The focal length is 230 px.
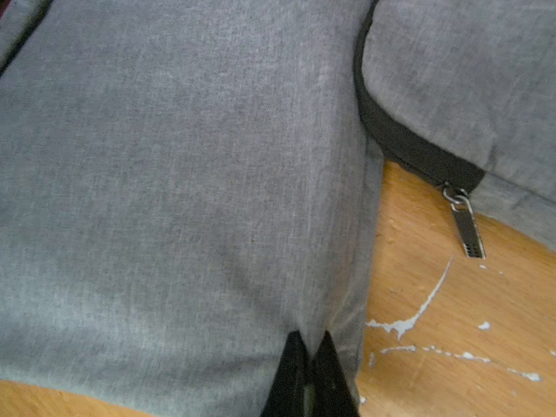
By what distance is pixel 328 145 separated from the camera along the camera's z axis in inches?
3.54

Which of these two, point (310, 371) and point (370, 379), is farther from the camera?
point (370, 379)

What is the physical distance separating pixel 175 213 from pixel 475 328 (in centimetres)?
14.3

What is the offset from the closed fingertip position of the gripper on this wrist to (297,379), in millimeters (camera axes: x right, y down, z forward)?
(-4, -3, -27)

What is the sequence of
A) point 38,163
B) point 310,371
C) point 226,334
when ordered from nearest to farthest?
point 310,371 < point 226,334 < point 38,163

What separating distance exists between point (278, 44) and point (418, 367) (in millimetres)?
153

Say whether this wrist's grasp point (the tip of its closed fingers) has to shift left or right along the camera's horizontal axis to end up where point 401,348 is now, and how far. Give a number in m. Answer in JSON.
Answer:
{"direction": "right", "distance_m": 0.049}

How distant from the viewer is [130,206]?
0.375 ft

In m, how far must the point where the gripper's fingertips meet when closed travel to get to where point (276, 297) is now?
0.019

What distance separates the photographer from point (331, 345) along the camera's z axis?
8.1 centimetres

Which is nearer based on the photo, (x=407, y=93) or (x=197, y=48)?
(x=407, y=93)

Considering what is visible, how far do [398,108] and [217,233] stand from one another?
0.087m

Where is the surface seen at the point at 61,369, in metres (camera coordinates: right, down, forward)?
(-0.097, 0.068, 0.116)

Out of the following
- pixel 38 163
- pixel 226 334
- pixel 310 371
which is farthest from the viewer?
pixel 38 163

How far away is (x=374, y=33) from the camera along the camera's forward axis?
91 millimetres

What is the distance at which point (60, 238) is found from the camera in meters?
0.118

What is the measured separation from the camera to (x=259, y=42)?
11.0cm

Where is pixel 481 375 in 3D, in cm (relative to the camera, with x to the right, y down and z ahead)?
(9.0, 6.9, 9.4)

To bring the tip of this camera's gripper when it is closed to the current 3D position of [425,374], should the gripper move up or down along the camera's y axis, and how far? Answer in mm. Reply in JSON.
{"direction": "down", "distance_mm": 21}

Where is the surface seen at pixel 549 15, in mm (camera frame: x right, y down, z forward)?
(92, -62, 70)

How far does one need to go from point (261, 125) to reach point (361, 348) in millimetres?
103

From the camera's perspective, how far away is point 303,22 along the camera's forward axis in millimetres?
103

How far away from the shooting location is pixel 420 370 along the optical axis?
102 millimetres

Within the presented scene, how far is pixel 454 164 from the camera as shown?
79 mm

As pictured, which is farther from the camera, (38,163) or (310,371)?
(38,163)

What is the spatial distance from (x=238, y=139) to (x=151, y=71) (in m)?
0.058

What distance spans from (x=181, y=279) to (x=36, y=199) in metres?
0.085
